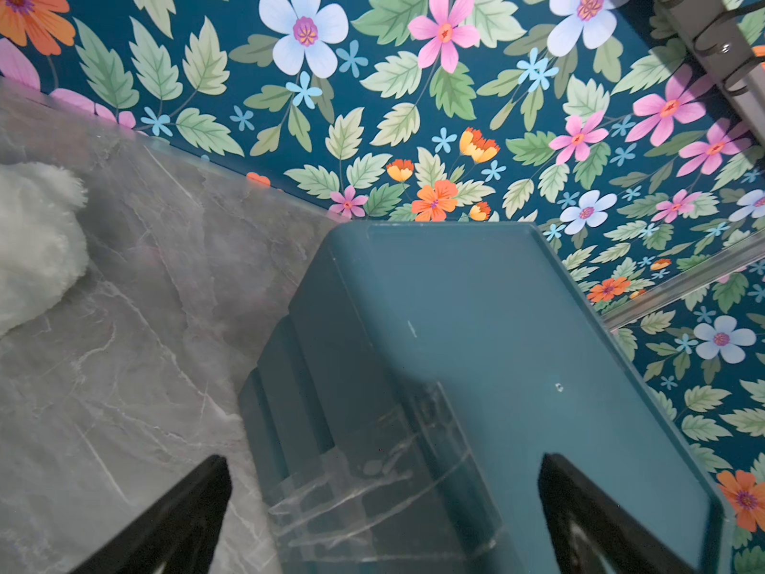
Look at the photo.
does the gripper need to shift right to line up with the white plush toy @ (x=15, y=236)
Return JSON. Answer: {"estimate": false}
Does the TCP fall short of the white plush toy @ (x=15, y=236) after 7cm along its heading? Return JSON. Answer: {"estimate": true}
